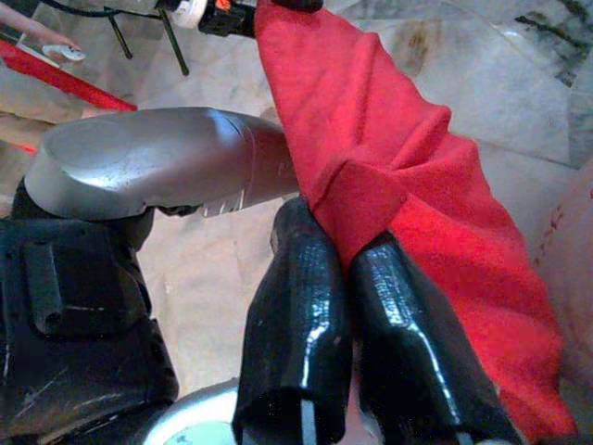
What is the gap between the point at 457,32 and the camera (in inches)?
34.24

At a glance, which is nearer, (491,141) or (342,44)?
(342,44)

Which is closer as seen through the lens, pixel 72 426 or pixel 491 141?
pixel 72 426

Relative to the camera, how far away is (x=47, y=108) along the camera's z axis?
47.22 inches

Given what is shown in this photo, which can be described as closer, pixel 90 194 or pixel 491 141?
pixel 90 194

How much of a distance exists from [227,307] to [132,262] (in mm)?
785

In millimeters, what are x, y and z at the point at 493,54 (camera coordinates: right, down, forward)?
(429, -357, 819)

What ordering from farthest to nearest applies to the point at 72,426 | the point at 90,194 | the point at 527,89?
the point at 527,89
the point at 90,194
the point at 72,426

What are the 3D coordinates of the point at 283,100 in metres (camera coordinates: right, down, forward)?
(-0.010, -0.084, 0.269)

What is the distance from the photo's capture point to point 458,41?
0.863 metres

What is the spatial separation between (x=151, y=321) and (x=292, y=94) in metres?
0.181

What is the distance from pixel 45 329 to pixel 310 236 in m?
0.160

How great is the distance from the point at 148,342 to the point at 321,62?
9.14 inches

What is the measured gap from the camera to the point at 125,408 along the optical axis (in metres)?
0.179

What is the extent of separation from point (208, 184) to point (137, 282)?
94mm

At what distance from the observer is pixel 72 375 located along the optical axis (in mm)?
167

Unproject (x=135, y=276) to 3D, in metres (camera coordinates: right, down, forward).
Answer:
(-0.105, 0.039, 0.240)

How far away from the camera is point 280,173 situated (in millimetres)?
361

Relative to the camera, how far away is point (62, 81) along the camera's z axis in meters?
1.283

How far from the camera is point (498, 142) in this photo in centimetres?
77.0

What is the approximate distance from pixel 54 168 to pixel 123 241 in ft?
0.204

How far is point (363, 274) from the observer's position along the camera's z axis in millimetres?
62

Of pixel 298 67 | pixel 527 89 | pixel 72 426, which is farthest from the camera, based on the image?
pixel 527 89
